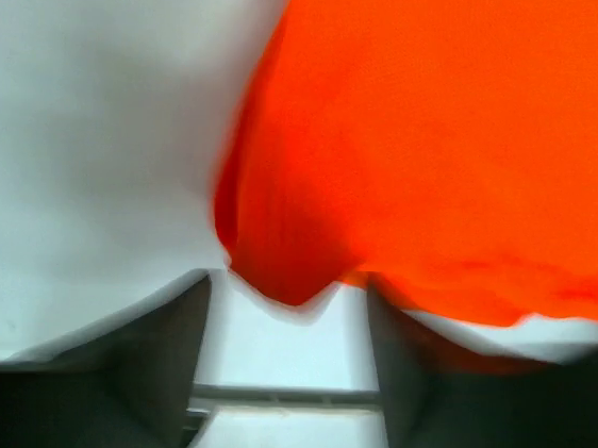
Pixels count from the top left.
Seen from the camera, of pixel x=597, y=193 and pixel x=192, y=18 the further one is pixel x=597, y=193.
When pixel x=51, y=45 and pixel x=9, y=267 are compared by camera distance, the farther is pixel x=9, y=267.
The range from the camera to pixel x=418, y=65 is 15.6 centimetres.
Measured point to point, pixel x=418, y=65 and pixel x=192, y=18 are 8.4 centimetres apart.
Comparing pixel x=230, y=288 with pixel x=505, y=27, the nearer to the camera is pixel x=505, y=27.
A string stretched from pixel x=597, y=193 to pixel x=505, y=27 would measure 10.5 centimetres.
